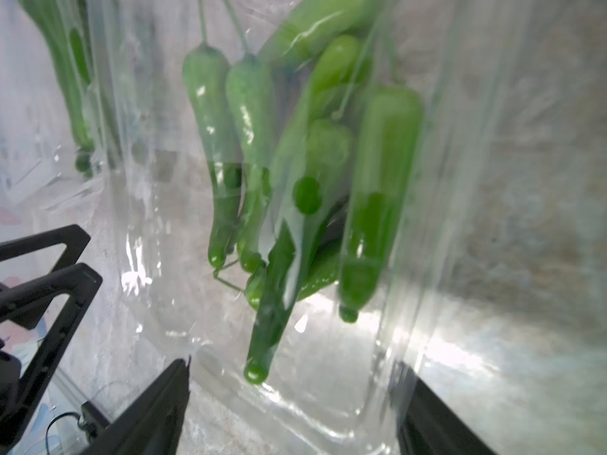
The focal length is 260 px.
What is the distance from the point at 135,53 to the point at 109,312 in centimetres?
26.8

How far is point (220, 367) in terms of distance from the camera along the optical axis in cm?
21.4

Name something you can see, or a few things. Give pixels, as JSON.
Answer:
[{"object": "small green peppers", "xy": [378, 189]}]

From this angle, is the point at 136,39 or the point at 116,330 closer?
the point at 136,39

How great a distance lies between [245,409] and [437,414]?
18.7 centimetres

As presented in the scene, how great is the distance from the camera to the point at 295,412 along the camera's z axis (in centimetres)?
18.3

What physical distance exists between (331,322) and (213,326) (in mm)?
109

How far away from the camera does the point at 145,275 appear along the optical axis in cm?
24.4

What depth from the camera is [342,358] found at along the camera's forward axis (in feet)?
0.510

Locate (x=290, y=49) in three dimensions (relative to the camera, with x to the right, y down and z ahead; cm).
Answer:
(-0.6, -7.0, 10.7)

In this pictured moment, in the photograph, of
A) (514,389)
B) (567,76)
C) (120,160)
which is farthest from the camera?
(120,160)

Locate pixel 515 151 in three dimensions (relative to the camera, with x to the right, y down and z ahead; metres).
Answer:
(0.081, -0.027, 0.101)

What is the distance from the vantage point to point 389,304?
0.445 ft

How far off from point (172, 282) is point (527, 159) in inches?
9.78

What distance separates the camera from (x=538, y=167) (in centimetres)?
9.9

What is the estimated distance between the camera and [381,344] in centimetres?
14.2

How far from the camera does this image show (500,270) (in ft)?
0.362

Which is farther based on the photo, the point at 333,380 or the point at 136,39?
the point at 136,39
